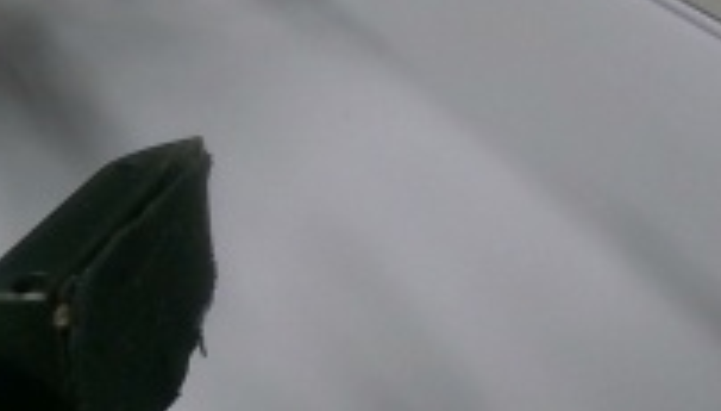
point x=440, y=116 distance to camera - 24 centimeters
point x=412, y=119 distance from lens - 24 centimeters
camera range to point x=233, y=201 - 23 centimeters
